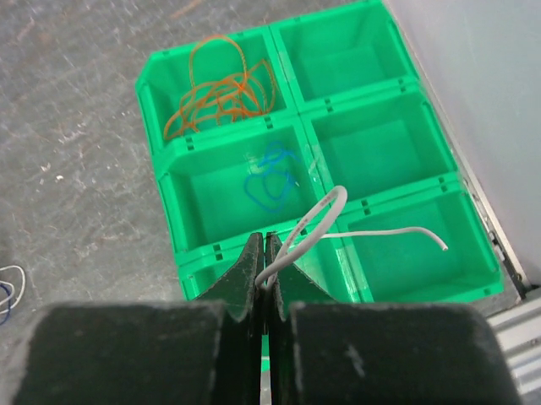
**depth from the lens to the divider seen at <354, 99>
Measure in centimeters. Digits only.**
37

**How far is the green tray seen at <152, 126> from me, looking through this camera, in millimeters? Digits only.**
404

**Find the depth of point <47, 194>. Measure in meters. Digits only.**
0.42

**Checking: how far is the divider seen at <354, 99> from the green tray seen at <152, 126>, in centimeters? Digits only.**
24

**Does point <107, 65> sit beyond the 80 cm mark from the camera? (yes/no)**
No

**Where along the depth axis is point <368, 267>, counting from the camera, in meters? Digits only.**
0.41

